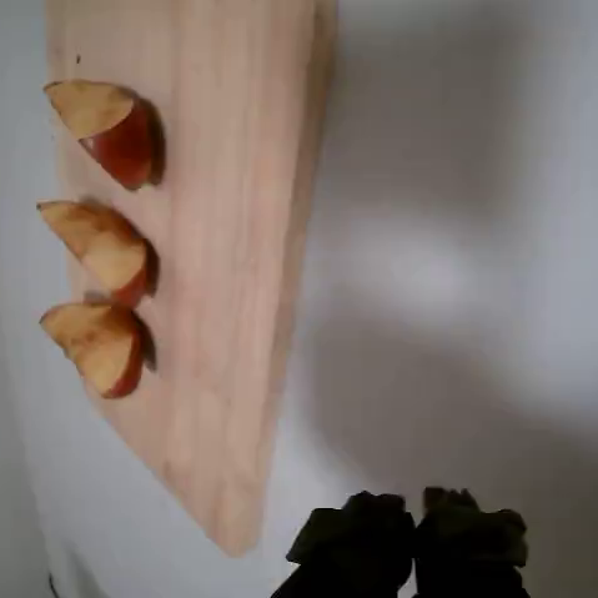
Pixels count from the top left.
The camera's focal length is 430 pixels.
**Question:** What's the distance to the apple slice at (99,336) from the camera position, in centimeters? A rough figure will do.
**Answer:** It's roughly 14 cm from the lens.

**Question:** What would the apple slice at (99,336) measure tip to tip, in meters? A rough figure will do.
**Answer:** Best guess, 0.04 m.

